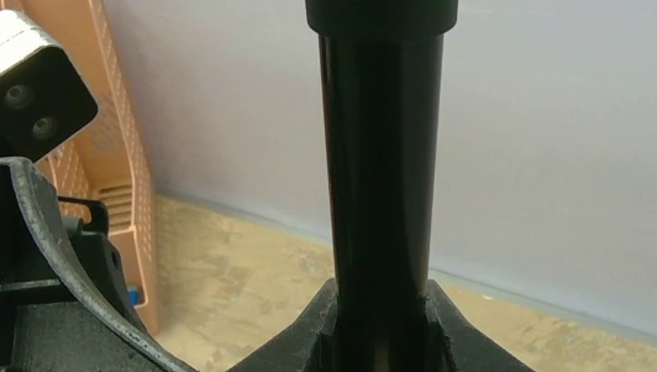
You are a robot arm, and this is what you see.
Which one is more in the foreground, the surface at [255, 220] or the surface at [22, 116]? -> The surface at [22, 116].
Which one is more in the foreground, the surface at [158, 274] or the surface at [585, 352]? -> The surface at [585, 352].
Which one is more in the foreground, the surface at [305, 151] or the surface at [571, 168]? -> The surface at [571, 168].
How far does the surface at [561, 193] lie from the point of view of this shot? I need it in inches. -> 20.0 inches.
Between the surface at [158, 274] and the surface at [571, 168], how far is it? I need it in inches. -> 18.2 inches.
